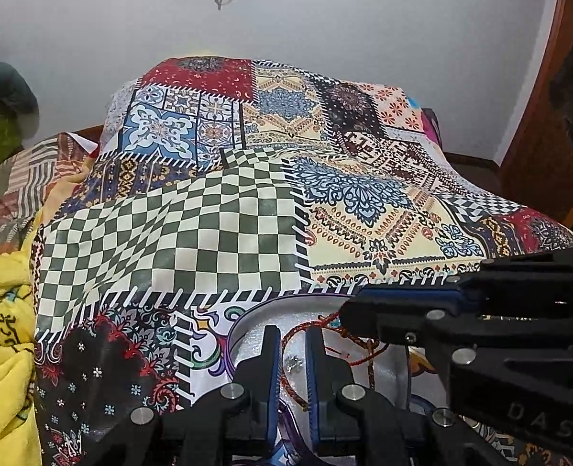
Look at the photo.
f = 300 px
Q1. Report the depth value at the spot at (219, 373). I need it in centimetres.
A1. about 15 cm

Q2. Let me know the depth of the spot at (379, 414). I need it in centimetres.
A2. about 6 cm

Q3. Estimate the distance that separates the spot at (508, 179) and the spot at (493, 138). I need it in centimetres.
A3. about 32 cm

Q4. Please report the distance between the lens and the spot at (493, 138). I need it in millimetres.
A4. about 1705 mm

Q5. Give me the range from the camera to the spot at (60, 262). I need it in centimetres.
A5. about 21 cm

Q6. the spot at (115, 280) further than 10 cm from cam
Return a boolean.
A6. true

